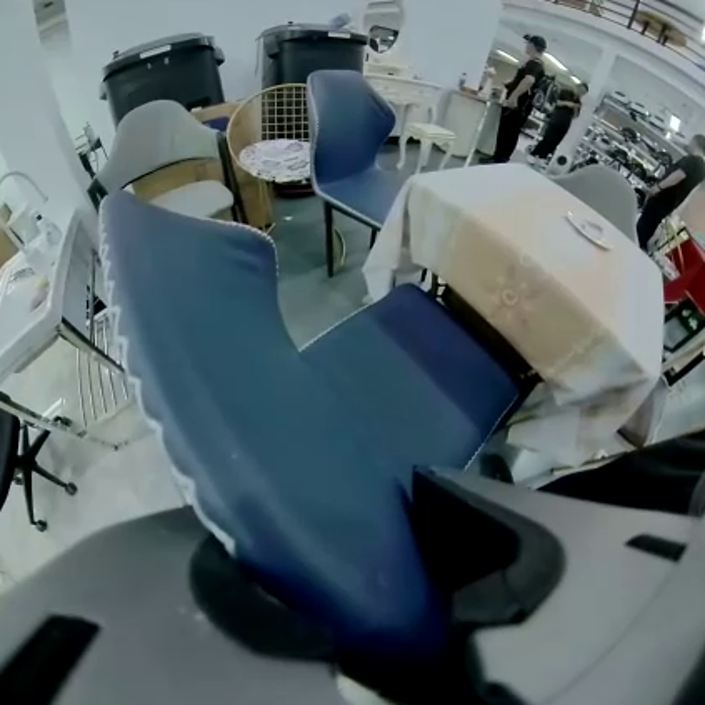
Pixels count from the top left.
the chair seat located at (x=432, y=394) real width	38.0 cm
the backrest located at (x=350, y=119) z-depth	71.0 cm
